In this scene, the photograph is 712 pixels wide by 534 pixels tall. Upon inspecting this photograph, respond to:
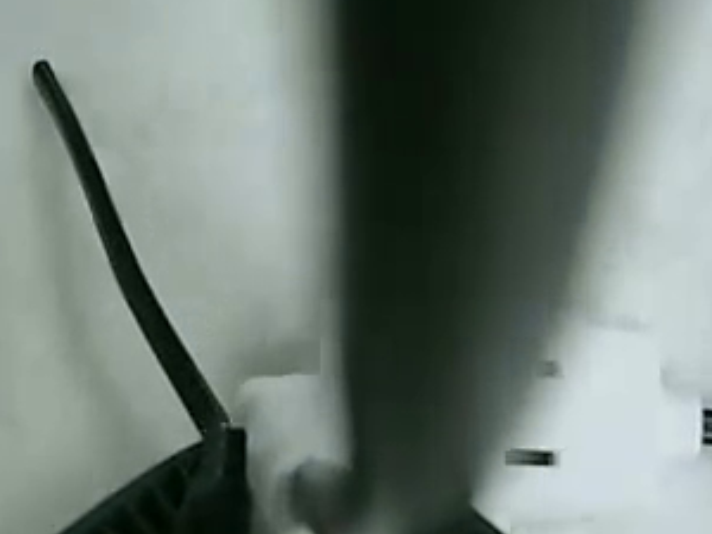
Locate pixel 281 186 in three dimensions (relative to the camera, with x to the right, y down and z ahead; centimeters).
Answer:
(-1.2, -1.3, 17.8)

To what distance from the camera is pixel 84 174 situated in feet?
0.588

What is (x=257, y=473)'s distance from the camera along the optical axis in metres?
0.128

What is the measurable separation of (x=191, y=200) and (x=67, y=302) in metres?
0.027

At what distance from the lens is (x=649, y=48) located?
0.585 feet

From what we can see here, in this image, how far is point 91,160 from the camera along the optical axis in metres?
0.180

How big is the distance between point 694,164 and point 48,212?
0.345 ft

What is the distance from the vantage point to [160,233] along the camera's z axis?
7.02 inches

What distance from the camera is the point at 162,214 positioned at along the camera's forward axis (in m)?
0.179

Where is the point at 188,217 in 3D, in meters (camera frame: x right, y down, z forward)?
(-0.028, -0.008, 0.178)

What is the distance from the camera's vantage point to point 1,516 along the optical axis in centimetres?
16.9

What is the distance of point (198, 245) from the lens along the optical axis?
0.177 m

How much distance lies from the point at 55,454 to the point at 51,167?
49 mm

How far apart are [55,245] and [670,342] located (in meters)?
0.100

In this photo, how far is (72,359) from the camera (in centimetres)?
17.4

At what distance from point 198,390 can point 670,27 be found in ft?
0.313

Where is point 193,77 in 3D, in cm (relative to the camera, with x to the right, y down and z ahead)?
(-2.7, -3.2, 18.3)
